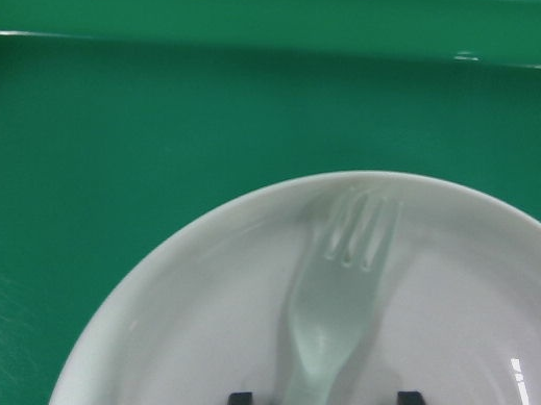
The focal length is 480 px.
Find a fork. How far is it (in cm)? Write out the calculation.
Pixel: (334, 296)
Opposite edges: (294, 289), (374, 311)
Span in the image = sqrt((374 - 294)^2 + (311 - 289)^2) = 83 px
Real span: about 2.6 cm
Depth = focal length * real span / span in the image = 480 * 2.6 / 83 = 15.0 cm
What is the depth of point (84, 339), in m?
0.13
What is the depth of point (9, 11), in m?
0.15
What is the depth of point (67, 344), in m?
0.15
